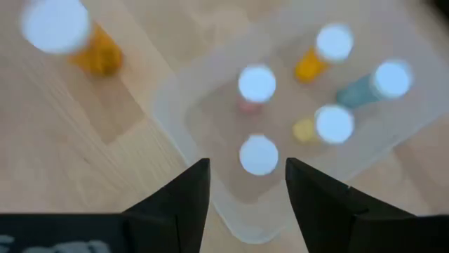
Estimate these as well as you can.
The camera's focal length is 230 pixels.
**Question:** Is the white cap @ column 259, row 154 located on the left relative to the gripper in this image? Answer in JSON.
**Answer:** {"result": false}

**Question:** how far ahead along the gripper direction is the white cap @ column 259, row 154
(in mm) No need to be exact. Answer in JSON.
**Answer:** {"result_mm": 41}

